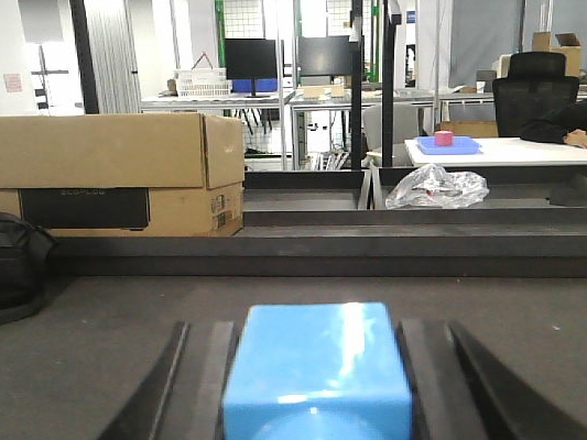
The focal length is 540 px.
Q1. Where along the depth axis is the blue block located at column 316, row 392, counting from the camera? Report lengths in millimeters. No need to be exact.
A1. 81 millimetres

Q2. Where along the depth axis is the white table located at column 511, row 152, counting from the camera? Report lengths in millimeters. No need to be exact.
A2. 2043 millimetres

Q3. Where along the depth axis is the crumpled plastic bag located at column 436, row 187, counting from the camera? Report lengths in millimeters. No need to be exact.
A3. 1579 millimetres

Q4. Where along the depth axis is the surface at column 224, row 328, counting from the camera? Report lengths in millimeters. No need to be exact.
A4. 106 millimetres

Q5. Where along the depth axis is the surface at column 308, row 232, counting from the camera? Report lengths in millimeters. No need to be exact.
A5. 1127 millimetres

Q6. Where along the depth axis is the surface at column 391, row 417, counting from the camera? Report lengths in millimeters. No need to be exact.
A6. 79 millimetres

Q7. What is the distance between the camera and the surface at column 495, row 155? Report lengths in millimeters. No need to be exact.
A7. 1983 millimetres

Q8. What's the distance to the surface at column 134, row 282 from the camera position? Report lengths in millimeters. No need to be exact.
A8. 977 millimetres

